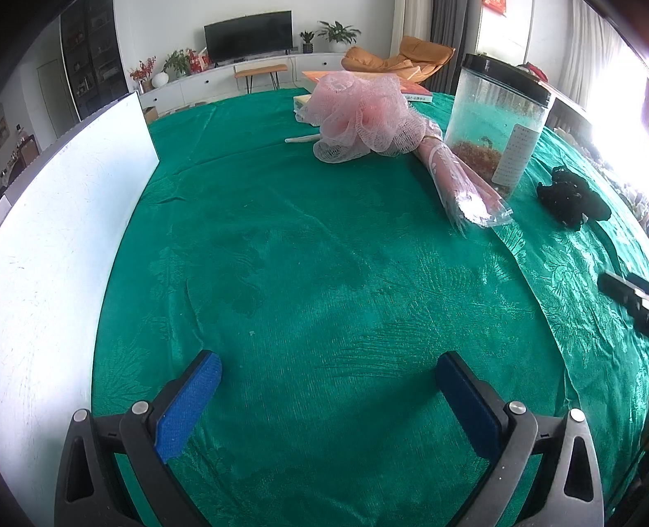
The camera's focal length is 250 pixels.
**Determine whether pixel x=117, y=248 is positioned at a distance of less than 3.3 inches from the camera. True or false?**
False.

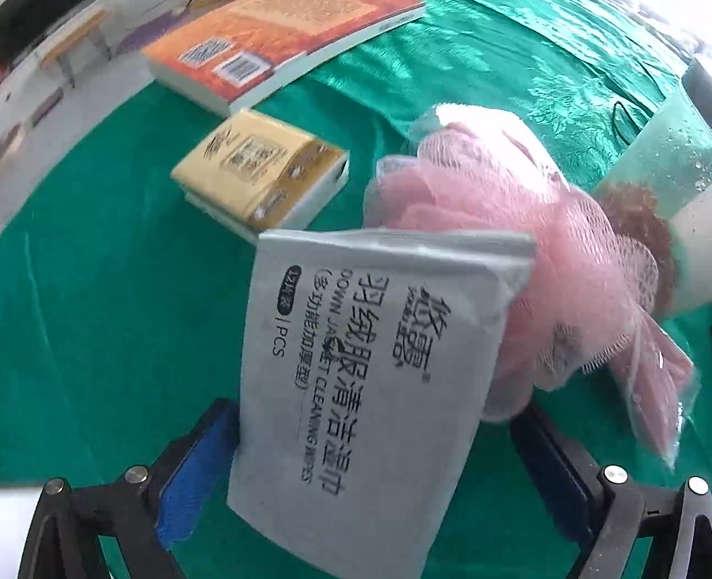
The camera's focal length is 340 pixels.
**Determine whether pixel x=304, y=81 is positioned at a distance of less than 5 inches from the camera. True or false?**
False.

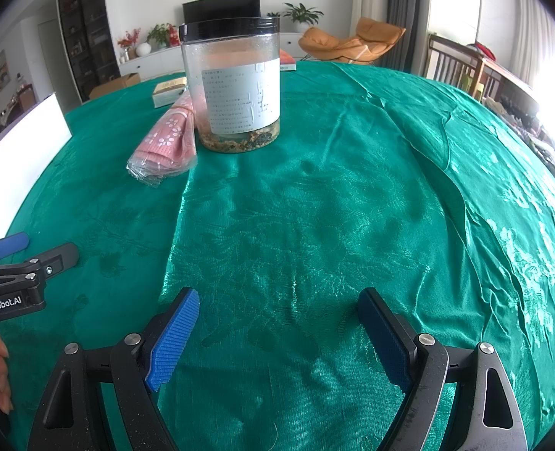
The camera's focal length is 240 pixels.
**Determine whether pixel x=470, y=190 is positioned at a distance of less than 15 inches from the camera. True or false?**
True.

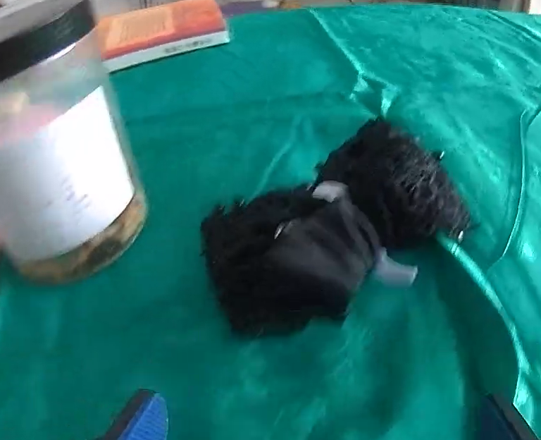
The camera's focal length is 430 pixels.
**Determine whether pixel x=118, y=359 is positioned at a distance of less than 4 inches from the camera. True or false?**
False.

